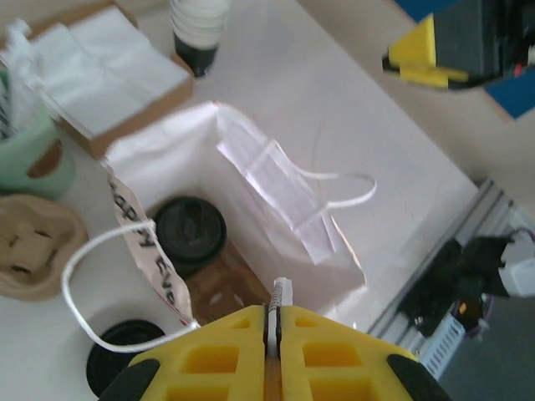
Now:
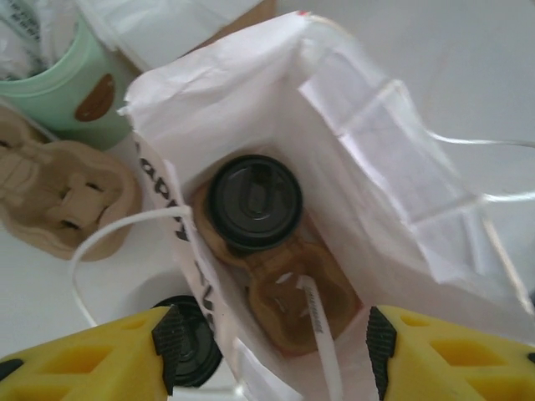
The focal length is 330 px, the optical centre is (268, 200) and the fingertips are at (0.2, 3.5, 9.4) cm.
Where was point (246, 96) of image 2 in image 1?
[180, 153]
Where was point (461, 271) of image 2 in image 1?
[326, 254]
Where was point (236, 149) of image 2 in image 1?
[173, 192]
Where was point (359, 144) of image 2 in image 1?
[258, 180]
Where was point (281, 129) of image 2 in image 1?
[205, 176]
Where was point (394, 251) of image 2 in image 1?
[289, 252]
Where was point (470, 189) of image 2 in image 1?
[321, 201]
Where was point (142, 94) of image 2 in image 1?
[115, 153]
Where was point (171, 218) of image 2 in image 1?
[137, 232]
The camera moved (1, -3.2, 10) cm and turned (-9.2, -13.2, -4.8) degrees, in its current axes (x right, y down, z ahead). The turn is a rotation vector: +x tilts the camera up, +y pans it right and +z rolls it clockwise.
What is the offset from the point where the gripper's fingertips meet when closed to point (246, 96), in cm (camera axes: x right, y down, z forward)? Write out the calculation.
In image 1: (180, 153)
Lens distortion: small
Without the rotation = (180, 153) rotated by (9.2, 13.2, 4.8) degrees = (263, 95)
Parallax in x = 263 - 246 = 17 px
Pixels from centre = 263 - 268 = -5 px
Depth = (focal length * move right - pixels from centre * move ahead) / parallax = (330 * 1 - (-5) * 10) / 17 = (330 - (-50)) / 17 = 380 / 17 = 22.4 cm
Right of the camera = (x - centre x) * depth / focal length = (246 - 268) * 22.4 / 330 = -1.5 cm
Down from the camera = (y - centre y) * depth / focal length = (96 - 200) * 22.4 / 330 = -7.1 cm
From the fingertips = (right, down, depth) - fingertips = (-1.5, -7.1, 22.4) - (0.2, 3.5, 9.4) = (-1.7, -10.6, 13.0) cm
Between the fingers? no
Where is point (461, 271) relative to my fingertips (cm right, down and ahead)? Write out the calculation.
In image 1: (326, 254)
Lens distortion: small
Without the rotation = (326, 254) rotated by (9.2, 13.2, 4.8) degrees = (405, 210)
Parallax in y = 210 - 271 = -61 px
Pixels from centre = 210 - 200 = 10 px
Depth = (focal length * move down - pixels from centre * move ahead) / parallax = (330 * (-3.2) - 10 * 10) / (-61) = (-1056 - 100) / (-61) = -1156 / (-61) = 19.0 cm
Right of the camera ≈ 11.3 cm
Down from the camera ≈ 4.2 cm
From the fingertips = (right, down, depth) - fingertips = (11.3, 4.2, 19.0) - (0.2, 3.5, 9.4) = (11.1, 0.7, 9.6) cm
Between the fingers? no
